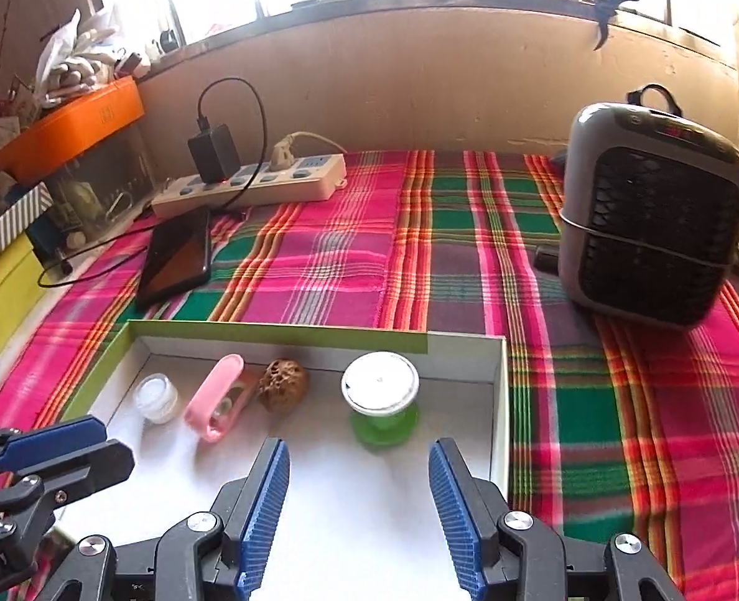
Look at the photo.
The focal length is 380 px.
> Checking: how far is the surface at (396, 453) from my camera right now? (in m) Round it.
0.17 m.
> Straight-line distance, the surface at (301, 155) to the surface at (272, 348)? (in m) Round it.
0.34 m.
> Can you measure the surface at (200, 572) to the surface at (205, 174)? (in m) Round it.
0.45 m.
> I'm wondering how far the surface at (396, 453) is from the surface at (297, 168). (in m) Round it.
0.34 m.
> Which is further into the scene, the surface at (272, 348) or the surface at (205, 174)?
The surface at (205, 174).
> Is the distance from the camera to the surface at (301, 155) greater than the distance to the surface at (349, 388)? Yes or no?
Yes.
